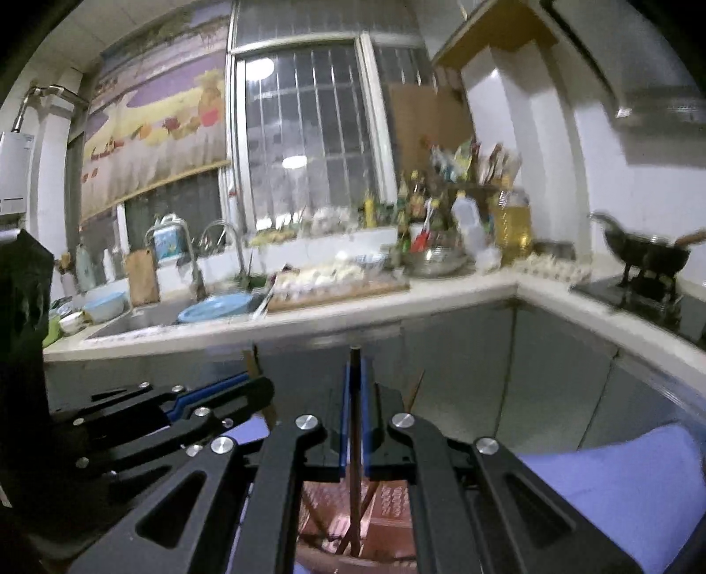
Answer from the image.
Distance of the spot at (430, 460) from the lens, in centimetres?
6.3 cm from the camera.

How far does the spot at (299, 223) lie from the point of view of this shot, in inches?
45.5 in or so.

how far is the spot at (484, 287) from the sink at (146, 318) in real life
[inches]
About 47.0 in, straight-line.

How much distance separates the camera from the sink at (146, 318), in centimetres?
That's 83.7 cm.

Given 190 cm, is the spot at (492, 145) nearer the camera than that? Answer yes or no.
Yes.

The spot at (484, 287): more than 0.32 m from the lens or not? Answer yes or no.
Yes.

